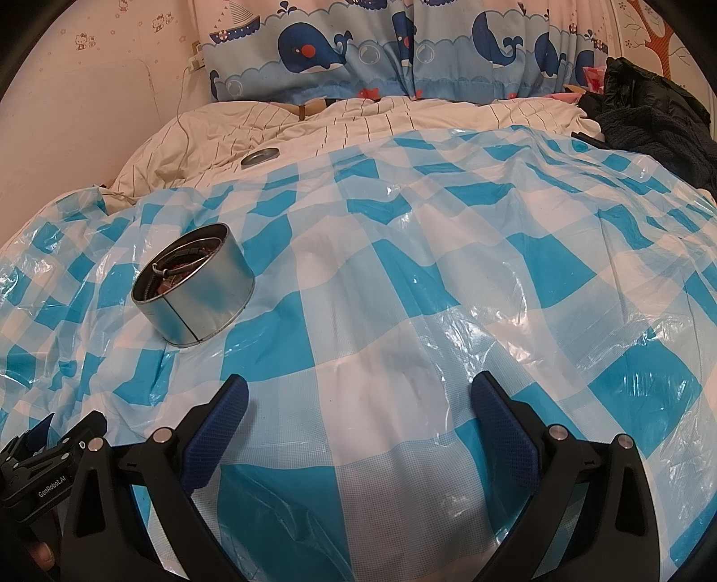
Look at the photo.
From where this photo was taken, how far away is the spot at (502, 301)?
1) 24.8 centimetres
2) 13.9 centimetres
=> 2) 13.9 centimetres
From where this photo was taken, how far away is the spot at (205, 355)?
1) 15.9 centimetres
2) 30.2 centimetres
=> 1) 15.9 centimetres
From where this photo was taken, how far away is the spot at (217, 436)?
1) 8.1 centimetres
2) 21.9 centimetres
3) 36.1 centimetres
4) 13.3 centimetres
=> 1) 8.1 centimetres
